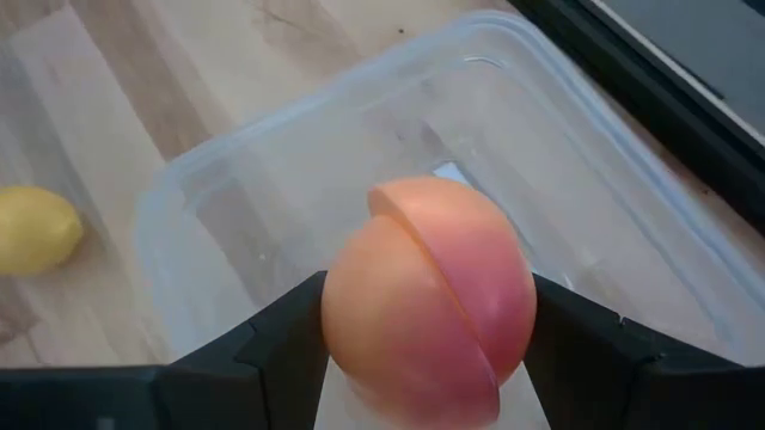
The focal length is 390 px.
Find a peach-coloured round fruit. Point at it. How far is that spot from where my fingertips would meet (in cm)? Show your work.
Where the fingertips would meet: pixel (421, 283), depth ~ 10.9 cm
Peach-coloured round fruit: pixel (428, 300), depth ~ 7.3 cm
Forward = object depth - fingertip depth = 7.3 - 10.9 = -3.6 cm
Right of the fingertips ~ -0.2 cm
Down from the fingertips ~ -0.3 cm
Total distance = sqrt(forward**2 + right**2 + down**2) = sqrt((-3.6)**2 + (-0.2)**2 + (-0.3)**2) = 3.6 cm
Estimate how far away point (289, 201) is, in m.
0.208
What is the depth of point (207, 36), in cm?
24.4
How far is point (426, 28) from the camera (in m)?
0.239
